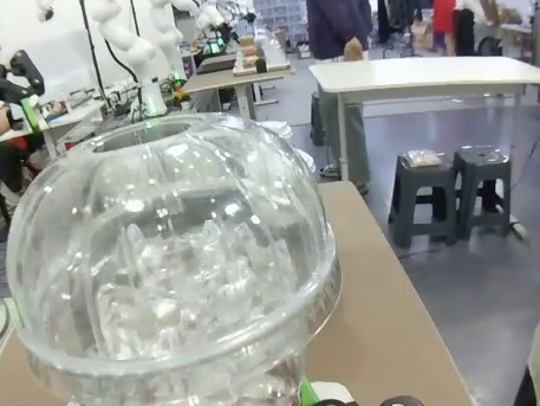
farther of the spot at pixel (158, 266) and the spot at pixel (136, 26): the spot at pixel (136, 26)
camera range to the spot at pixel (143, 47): 2.1 metres
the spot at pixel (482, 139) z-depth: 3.3 metres
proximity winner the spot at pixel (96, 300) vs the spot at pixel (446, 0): the spot at pixel (96, 300)
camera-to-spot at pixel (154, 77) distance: 2.2 metres
